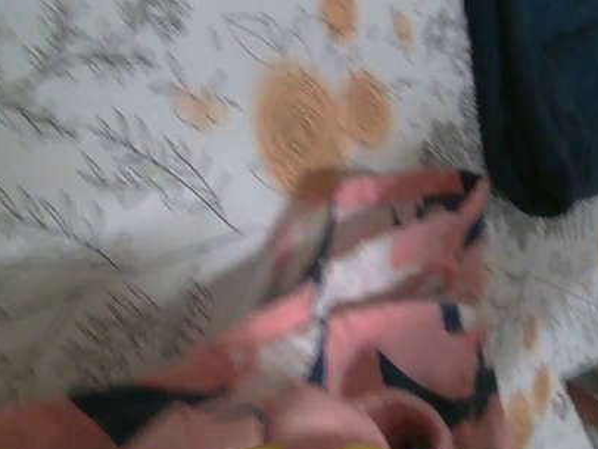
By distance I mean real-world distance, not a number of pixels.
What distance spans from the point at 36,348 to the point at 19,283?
0.049 ft

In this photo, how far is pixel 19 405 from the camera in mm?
123

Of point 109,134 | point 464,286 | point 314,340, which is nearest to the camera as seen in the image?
point 109,134

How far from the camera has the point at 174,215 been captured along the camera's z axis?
158mm

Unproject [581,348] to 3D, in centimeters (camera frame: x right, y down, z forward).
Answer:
(20.2, 8.9, 40.3)

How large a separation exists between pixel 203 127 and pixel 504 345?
0.22 metres

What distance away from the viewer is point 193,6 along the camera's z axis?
0.557 ft

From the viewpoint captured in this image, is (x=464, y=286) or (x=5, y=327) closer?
(x=5, y=327)

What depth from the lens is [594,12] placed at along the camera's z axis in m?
0.38

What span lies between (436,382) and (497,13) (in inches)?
7.56

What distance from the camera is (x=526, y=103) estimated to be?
0.29 m

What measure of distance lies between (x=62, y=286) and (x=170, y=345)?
0.111 feet

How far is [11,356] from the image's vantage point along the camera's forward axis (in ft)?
0.40

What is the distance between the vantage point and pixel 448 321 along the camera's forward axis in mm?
219

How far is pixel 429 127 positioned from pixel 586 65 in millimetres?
156

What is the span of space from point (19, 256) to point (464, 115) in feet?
0.75

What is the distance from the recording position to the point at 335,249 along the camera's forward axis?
19.1 centimetres

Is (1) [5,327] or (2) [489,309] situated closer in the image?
(1) [5,327]

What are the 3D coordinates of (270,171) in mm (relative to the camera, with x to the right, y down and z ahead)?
(-9, -17, 187)

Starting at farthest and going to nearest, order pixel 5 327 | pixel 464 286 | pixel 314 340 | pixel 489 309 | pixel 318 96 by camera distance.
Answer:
pixel 489 309 → pixel 464 286 → pixel 318 96 → pixel 314 340 → pixel 5 327

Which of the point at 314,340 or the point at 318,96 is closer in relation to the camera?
the point at 314,340

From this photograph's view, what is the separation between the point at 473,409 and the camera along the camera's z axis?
0.23 m

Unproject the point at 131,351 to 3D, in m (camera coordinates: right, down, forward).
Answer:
(-0.042, 0.032, 0.144)
